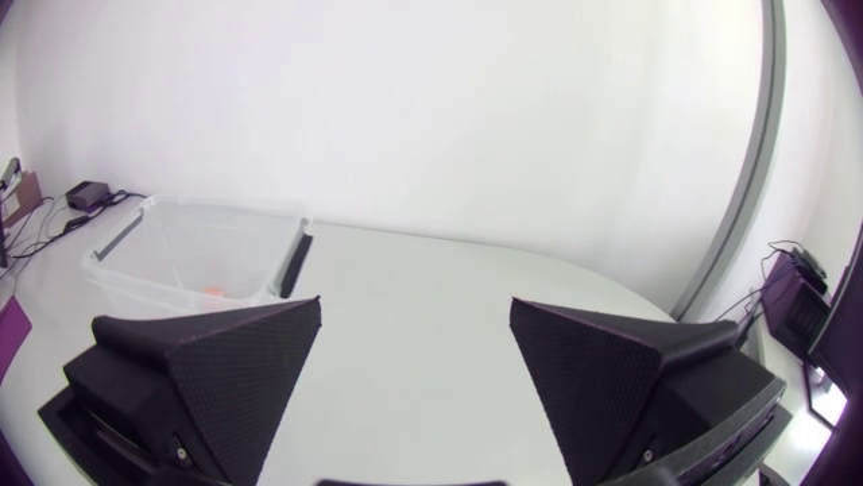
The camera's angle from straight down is 57 degrees.
